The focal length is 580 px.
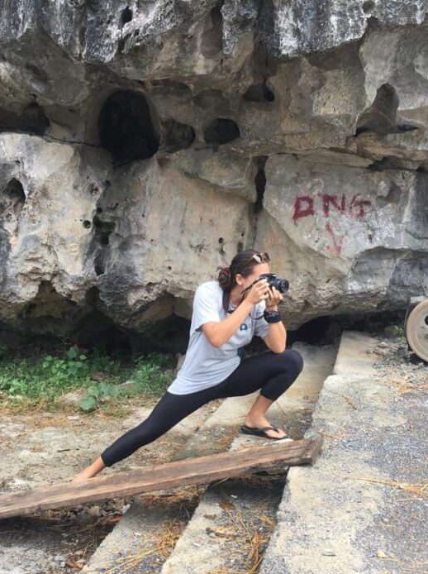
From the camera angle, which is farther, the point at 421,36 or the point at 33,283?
the point at 33,283

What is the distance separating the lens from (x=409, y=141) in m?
5.90

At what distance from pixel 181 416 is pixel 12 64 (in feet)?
13.6

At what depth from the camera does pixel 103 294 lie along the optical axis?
22.8 ft

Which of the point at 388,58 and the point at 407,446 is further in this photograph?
the point at 388,58

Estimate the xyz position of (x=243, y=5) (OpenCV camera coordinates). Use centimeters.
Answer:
(24, -228, 471)

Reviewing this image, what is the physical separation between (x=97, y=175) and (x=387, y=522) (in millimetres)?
5243

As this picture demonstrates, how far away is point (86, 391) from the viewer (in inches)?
268

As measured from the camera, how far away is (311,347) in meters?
7.28

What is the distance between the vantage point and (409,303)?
6003 mm

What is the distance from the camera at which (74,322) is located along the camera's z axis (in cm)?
756

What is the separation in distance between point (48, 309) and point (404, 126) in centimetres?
460

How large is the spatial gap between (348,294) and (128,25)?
372 cm

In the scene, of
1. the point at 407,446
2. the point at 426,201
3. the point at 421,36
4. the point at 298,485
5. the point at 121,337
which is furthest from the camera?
the point at 121,337

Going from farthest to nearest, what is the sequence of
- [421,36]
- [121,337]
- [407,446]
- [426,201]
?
[121,337] > [426,201] > [421,36] > [407,446]

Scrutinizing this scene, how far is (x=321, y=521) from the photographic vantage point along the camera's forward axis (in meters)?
2.68

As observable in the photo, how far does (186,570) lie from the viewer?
8.54 ft

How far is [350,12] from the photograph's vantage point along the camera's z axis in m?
4.64

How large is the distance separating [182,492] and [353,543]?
1.49 meters

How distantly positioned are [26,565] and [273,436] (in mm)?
1715

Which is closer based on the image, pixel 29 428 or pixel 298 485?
pixel 298 485

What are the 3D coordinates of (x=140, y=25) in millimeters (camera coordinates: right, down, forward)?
(-595, -2116, 4739)

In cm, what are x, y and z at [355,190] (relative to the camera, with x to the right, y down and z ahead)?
(160, -108, 643)
